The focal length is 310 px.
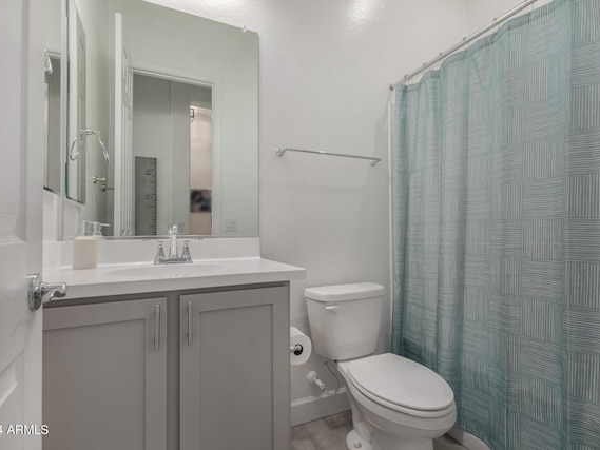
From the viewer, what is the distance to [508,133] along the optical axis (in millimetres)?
1220

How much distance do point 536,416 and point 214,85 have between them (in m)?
1.92

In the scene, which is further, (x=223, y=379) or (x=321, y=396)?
(x=321, y=396)

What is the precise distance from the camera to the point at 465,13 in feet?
7.05

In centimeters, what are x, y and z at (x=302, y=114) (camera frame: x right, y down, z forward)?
(1, -60, 169)

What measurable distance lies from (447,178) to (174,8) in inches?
59.2

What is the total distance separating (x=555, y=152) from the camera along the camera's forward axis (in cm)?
109

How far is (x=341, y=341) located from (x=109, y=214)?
1.20 metres

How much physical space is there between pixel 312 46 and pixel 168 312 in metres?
1.51

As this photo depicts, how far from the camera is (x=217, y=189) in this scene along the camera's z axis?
1.54 meters

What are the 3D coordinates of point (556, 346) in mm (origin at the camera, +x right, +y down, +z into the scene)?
(901, 426, 1069)

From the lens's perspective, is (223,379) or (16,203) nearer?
(16,203)

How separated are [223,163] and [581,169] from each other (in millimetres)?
1422

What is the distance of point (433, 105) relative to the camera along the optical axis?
158 centimetres

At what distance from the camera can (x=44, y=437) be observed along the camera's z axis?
858 millimetres

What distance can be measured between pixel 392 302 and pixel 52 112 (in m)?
1.79

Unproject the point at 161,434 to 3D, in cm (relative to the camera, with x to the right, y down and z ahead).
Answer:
(-42, 64, 97)

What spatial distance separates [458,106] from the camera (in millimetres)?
1462

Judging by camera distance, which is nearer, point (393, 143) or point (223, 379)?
point (223, 379)

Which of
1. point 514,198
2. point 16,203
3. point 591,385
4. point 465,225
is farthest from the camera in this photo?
point 465,225

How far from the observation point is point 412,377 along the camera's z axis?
129 cm

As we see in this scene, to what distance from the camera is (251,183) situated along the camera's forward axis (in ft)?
5.19

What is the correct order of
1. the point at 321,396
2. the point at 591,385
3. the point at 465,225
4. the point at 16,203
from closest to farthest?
the point at 16,203
the point at 591,385
the point at 465,225
the point at 321,396
